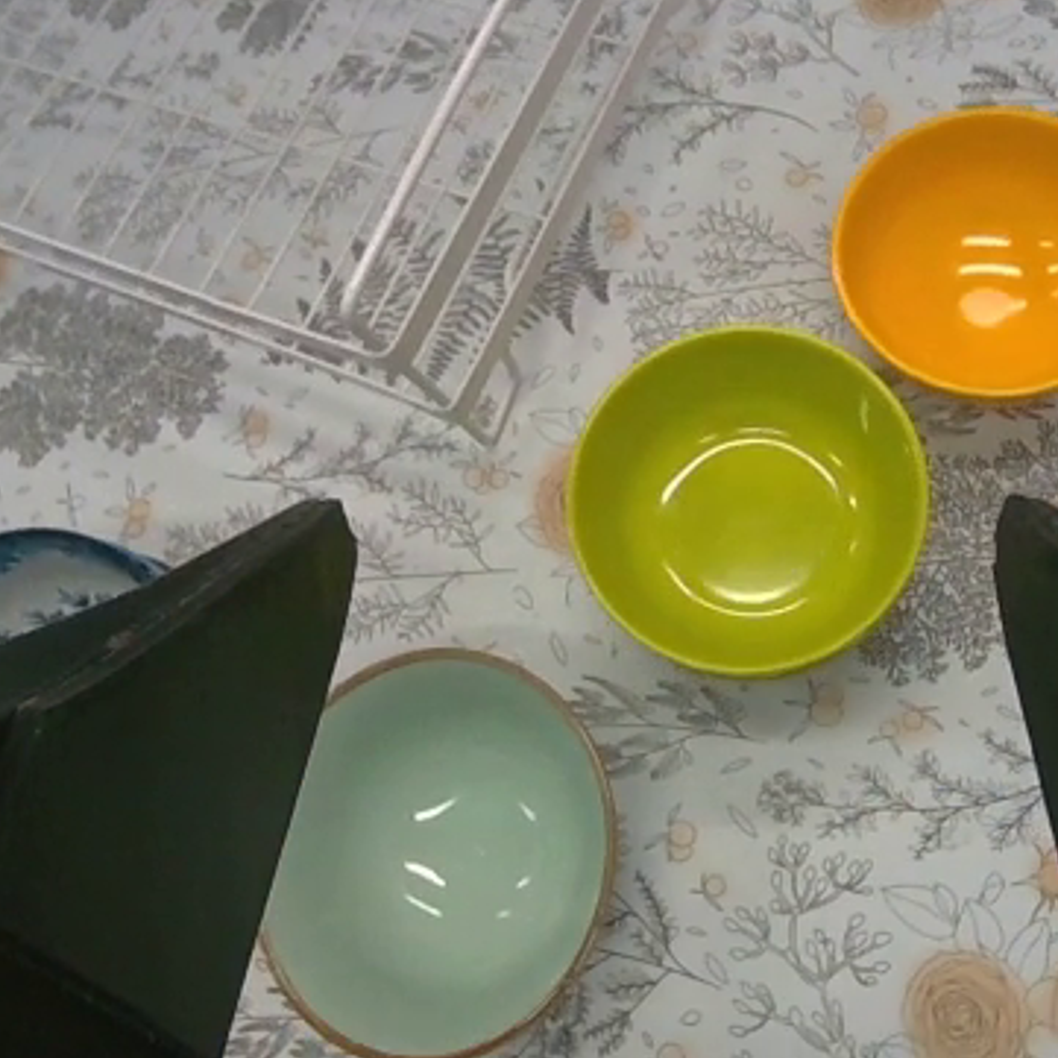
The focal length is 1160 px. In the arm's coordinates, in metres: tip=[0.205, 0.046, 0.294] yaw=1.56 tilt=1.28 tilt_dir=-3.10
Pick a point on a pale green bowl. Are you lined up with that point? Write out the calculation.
Pale green bowl: at (449, 848)
Going straight down, the gripper lands at: (835, 743)
Offset right in the picture: about -0.139 m
Offset up in the picture: about -0.034 m
Picture right, in the arm's axes = (cos(yaw), sin(yaw)) = (cos(1.56), sin(1.56)) = (0.011, 1.000)
Picture up, in the arm's axes = (-sin(yaw), cos(yaw)) = (-1.000, 0.011)
Move = offset right * picture right + offset up * picture up = -0.139 * (0.011, 1.000) + (-0.034) * (-1.000, 0.011) = (0.032, -0.139) m
New position = tip + move = (0.205, 0.046) + (0.032, -0.139) = (0.237, -0.093) m
Length of the move = sqrt(0.032^2 + (-0.139)^2) = 0.143 m
Lined up (within 0.02 m)? 0.143 >= 0.02, so no
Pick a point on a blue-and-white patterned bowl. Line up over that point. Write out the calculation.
Blue-and-white patterned bowl: at (7, 584)
Going straight down, the gripper lands at: (835, 743)
Offset right in the picture: about -0.280 m
Offset up in the picture: about 0.050 m
Picture right, in the arm's axes = (cos(yaw), sin(yaw)) = (cos(1.56), sin(1.56)) = (0.011, 1.000)
Picture up, in the arm's axes = (-sin(yaw), cos(yaw)) = (-1.000, 0.011)
Move = offset right * picture right + offset up * picture up = -0.280 * (0.011, 1.000) + 0.050 * (-1.000, 0.011) = (-0.053, -0.279) m
New position = tip + move = (0.205, 0.046) + (-0.053, -0.279) = (0.152, -0.233) m
Length of the move = sqrt((-0.053)^2 + (-0.279)^2) = 0.284 m
Lined up before the move (within 0.02 m)? 0.284 >= 0.02, so no
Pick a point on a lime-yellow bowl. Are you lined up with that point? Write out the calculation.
Lime-yellow bowl: at (748, 473)
Going straight down, the gripper lands at: (835, 743)
Offset right in the picture: about -0.023 m
Offset up in the picture: about 0.089 m
Picture right, in the arm's axes = (cos(yaw), sin(yaw)) = (cos(1.56), sin(1.56)) = (0.011, 1.000)
Picture up, in the arm's axes = (-sin(yaw), cos(yaw)) = (-1.000, 0.011)
Move = offset right * picture right + offset up * picture up = -0.023 * (0.011, 1.000) + 0.089 * (-1.000, 0.011) = (-0.089, -0.022) m
New position = tip + move = (0.205, 0.046) + (-0.089, -0.022) = (0.116, 0.024) m
Length of the move = sqrt((-0.089)^2 + (-0.022)^2) = 0.092 m
Lined up (within 0.02 m)? 0.092 >= 0.02, so no
